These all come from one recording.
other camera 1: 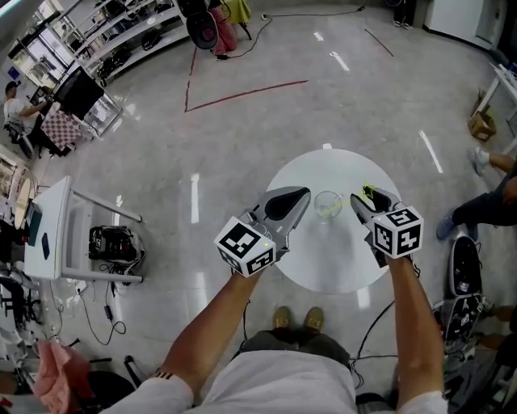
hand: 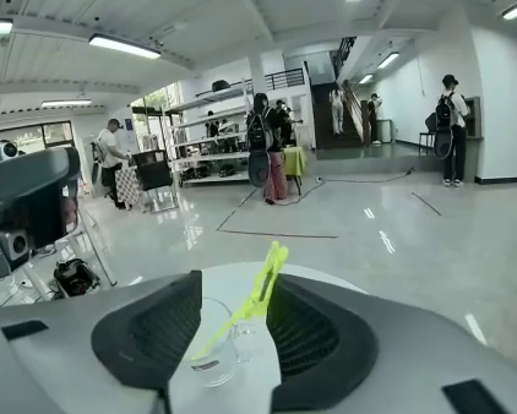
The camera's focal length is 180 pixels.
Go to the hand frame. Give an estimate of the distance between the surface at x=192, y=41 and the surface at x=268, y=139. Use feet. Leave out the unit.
8.2

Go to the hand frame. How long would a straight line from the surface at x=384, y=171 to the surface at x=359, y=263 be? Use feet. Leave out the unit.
9.4

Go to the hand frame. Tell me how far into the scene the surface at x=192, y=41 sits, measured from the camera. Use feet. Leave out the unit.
7.9

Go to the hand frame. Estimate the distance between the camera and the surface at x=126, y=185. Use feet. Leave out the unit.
8.6

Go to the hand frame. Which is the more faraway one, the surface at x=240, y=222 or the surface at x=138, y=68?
surface at x=138, y=68

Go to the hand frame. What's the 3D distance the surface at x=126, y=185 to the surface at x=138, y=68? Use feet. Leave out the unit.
8.6

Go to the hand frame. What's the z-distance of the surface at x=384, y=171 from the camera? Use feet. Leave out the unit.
11.4

